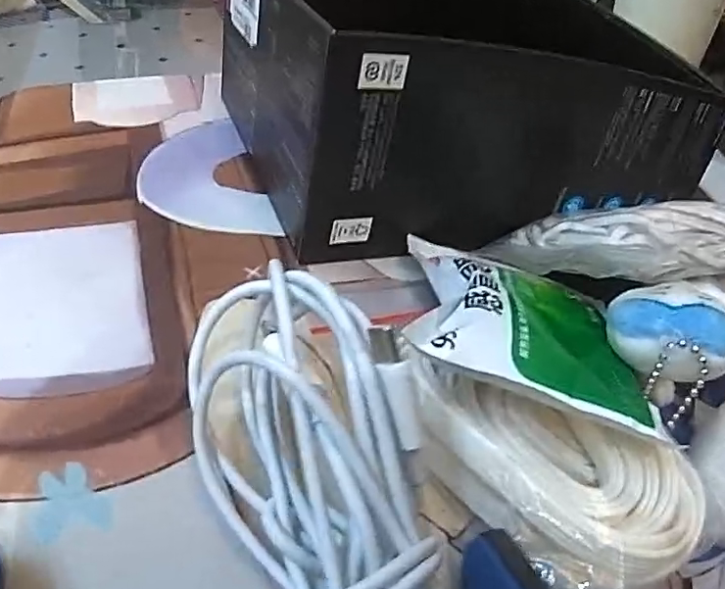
1. how far away is point (513, 291) from the camera in this shot
Measure in centimetres.
about 14.9 cm
2. farther from camera: point (517, 375) or point (259, 73)?
point (259, 73)
3. How far from point (388, 131) is point (241, 66) (centimetres)?
about 8.6 cm
4. In this image, which is closer: point (388, 131) or point (241, 66)?
point (388, 131)
5. Is point (659, 431) less than 30 cm out from the lens?
yes
6. Now find how far point (513, 291) is from point (259, 73). Measure in centimetres.
about 11.5 cm
